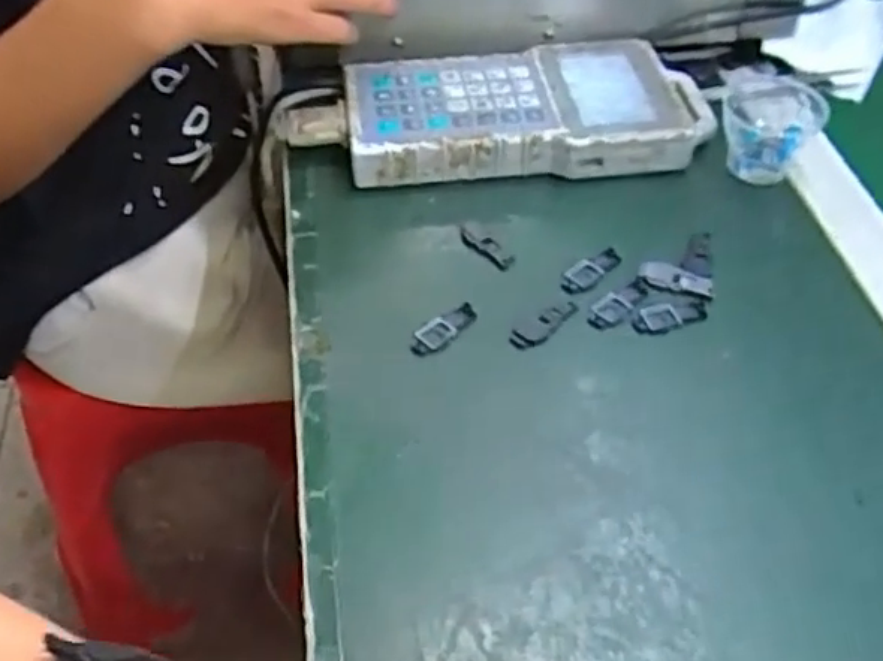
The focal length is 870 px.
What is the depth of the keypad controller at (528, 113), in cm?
54.7
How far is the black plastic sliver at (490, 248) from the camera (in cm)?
48.5
